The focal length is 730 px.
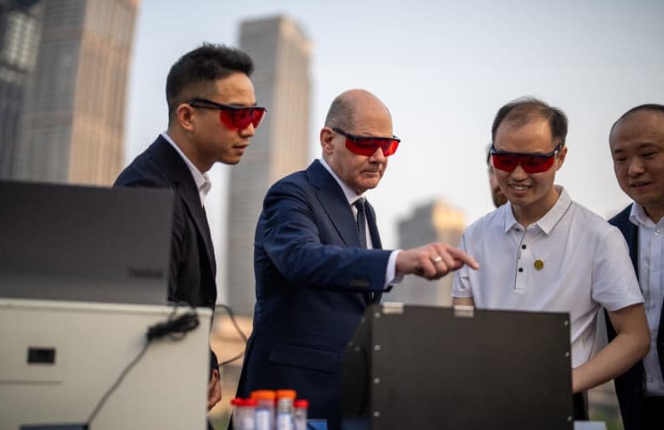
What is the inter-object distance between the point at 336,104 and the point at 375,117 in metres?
0.26

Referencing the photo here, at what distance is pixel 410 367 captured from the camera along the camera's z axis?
2.37 meters

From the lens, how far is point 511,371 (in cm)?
244

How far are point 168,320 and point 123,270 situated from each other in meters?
0.23

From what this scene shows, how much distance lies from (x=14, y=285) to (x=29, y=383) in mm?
311

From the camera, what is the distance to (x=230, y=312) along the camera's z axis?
278 centimetres

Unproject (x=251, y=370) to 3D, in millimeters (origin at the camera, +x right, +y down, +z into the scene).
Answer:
(-380, 737, 3447)

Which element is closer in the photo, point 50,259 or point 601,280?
point 50,259

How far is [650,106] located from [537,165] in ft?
3.81

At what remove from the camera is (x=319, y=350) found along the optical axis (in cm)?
328

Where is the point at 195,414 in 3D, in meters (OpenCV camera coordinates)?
(-0.44, 0.64, 2.34)

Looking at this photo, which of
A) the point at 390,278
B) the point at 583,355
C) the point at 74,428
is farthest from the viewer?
the point at 583,355

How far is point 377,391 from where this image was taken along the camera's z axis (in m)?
2.34

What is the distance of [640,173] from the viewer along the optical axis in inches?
158

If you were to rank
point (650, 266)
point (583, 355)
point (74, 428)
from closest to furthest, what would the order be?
point (74, 428) → point (583, 355) → point (650, 266)

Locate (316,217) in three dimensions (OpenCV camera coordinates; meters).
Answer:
(-0.07, 0.01, 3.48)

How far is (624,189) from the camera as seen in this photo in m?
4.13

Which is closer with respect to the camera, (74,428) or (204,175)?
(74,428)

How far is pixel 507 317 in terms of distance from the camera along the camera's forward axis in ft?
8.11

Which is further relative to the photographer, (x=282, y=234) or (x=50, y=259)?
(x=282, y=234)

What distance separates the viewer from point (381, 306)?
2357mm

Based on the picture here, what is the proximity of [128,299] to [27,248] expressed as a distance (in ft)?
1.18

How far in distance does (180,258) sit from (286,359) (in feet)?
2.21
